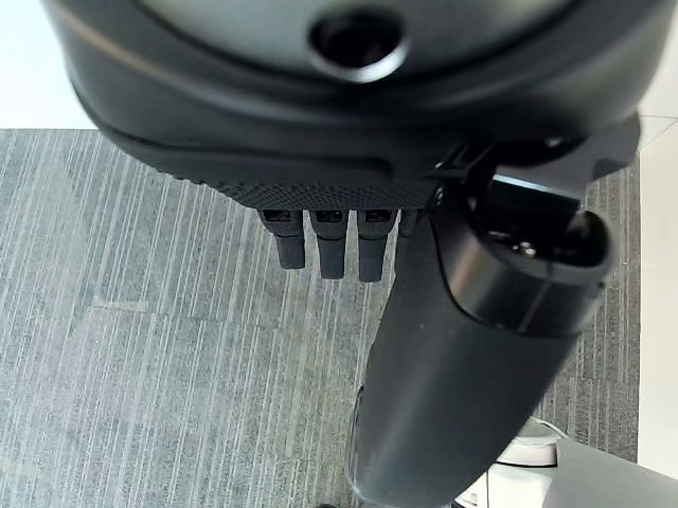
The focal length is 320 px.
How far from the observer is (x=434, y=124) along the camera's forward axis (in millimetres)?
52

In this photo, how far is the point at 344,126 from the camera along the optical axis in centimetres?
5.2

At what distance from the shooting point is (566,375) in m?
0.522

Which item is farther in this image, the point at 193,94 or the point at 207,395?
the point at 207,395

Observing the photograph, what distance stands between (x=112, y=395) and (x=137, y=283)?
218 millimetres

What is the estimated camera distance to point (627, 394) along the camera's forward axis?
0.506 metres

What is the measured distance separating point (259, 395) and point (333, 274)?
1.556 feet

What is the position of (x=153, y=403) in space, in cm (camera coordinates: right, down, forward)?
(-37.9, 25.5, 60.9)

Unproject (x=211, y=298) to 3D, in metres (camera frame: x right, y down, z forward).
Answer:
(-0.277, 0.060, 0.624)

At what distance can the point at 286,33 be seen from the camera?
4.4cm

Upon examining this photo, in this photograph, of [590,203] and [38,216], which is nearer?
[590,203]

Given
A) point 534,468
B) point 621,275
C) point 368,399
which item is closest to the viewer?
point 368,399

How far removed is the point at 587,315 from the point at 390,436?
5.3 centimetres

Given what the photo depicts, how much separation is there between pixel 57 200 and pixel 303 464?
76.2cm

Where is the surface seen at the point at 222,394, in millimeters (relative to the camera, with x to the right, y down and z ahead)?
(-241, 231, 593)

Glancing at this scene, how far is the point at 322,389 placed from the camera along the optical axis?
56.1cm

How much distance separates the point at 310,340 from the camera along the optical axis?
57.9 centimetres

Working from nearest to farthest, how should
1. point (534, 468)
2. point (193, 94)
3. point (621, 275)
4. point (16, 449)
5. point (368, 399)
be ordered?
point (193, 94)
point (368, 399)
point (534, 468)
point (621, 275)
point (16, 449)

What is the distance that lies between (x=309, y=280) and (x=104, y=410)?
0.467 meters

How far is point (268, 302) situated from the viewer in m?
0.605

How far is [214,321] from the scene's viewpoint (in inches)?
24.26
